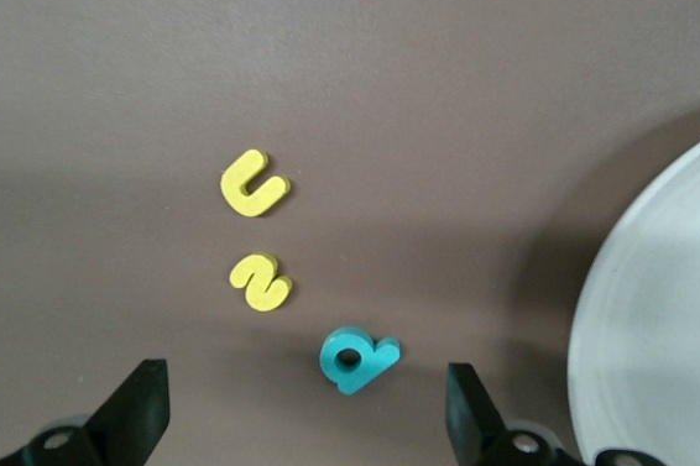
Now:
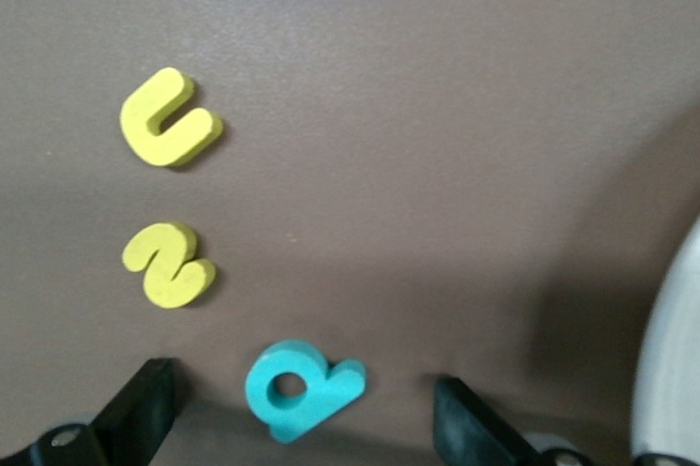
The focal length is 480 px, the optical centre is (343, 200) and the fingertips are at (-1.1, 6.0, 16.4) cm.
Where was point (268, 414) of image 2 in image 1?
[336, 376]
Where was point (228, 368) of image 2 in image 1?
[307, 348]
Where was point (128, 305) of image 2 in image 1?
[235, 311]
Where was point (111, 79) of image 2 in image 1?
[209, 157]
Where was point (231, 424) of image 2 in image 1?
[311, 385]
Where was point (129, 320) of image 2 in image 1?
[237, 321]
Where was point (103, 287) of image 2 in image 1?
[216, 299]
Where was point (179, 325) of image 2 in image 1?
[272, 322]
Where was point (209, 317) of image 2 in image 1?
[291, 314]
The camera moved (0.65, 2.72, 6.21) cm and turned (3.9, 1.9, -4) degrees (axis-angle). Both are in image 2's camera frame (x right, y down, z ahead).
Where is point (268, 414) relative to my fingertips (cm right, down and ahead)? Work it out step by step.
Match in image 1: (336, 376)
Lens distortion: small
Corrected for the turn = (336, 376) rotated by (-3.9, -1.9, 4) degrees = (306, 413)
Parallax in x = 306 - 268 = 38 px
Pixels from centre = 306 - 343 = -37 px
Depth = (focal length · move right - pixels from centre · move ahead) / parallax = (480 · 0.65 - (-37) · 6.21) / 38 = (312 - (-229.77)) / 38 = 541.77 / 38 = 14.3 cm
Right of the camera = (x - centre x) · depth / focal length = (268 - 343) · 14.3 / 480 = -2.2 cm
Down from the camera = (y - centre y) · depth / focal length = (414 - 200) · 14.3 / 480 = 6.4 cm
From the fingertips = (right, down, depth) - fingertips = (-2.2, 6.4, 14.3) - (-1.1, 6.0, 16.4) = (-1.1, 0.4, -2.1) cm
Is that point where the fingertips would close? yes
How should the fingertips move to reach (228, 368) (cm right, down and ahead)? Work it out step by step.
Match in image 1: (307, 348)
Lens distortion: small
Corrected for the turn = (307, 348) rotated by (-3.9, -1.9, 4) degrees = (278, 382)
Parallax in x = 278 - 228 = 50 px
Pixels from centre = 278 - 343 = -65 px
Depth = (focal length · move right - pixels from centre · move ahead) / parallax = (480 · 0.65 - (-65) · 6.21) / 50 = (312 - (-403.65)) / 50 = 715.65 / 50 = 14.3 cm
Right of the camera = (x - centre x) · depth / focal length = (228 - 343) · 14.3 / 480 = -3.4 cm
Down from the camera = (y - centre y) · depth / focal length = (368 - 200) · 14.3 / 480 = 5.0 cm
From the fingertips = (right, down, depth) - fingertips = (-3.4, 5.0, 14.3) - (-1.1, 6.0, 16.4) = (-2.3, -1.0, -2.1) cm
Is that point where the fingertips would close? maybe
